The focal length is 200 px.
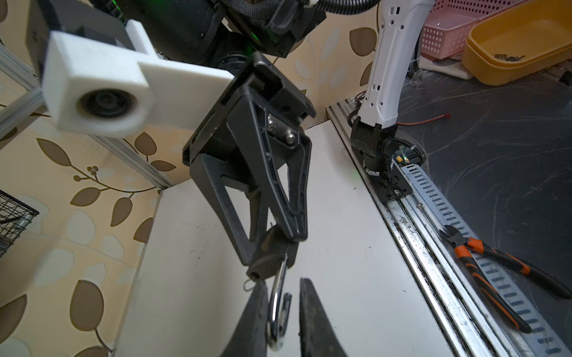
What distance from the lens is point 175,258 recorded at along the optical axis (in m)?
0.58

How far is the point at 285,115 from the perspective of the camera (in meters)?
0.14

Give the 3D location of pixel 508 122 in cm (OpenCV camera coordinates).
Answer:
(51.6, -12.2, 46.1)

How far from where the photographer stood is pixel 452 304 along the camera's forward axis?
12.77 inches

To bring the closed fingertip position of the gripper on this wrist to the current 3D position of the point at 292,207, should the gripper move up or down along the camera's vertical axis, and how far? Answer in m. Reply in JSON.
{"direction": "up", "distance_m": 0.036}

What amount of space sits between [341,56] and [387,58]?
1.120ft

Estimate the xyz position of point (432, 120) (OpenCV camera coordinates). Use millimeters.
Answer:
(394, -146, 533)

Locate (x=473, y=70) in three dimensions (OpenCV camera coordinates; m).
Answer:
(0.514, -0.276, 0.544)

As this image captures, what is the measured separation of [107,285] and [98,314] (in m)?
0.06

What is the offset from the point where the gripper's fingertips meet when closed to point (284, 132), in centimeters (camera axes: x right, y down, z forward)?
(0.0, -8.0, 4.2)

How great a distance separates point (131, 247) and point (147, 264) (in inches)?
3.54

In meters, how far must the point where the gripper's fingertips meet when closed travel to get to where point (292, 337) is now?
0.36

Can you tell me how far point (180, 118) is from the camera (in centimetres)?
13.3

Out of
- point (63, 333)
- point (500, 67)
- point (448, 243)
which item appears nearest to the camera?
point (448, 243)

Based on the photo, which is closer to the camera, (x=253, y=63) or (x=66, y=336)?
(x=253, y=63)

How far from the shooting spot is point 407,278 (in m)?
0.37

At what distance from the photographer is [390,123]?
1.235 feet

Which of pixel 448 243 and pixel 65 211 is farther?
pixel 65 211

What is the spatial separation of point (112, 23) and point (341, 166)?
528 mm

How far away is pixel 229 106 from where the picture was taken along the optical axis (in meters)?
0.12

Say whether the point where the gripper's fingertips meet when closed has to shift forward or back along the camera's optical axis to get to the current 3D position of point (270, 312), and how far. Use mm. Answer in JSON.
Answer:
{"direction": "back", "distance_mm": 17}

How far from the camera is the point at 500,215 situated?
0.37m

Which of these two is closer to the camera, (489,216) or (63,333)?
(489,216)

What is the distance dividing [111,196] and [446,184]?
36.84 inches

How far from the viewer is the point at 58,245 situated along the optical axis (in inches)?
18.97

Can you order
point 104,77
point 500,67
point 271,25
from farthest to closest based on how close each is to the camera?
point 500,67 > point 271,25 > point 104,77

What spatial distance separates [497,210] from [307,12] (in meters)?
0.47
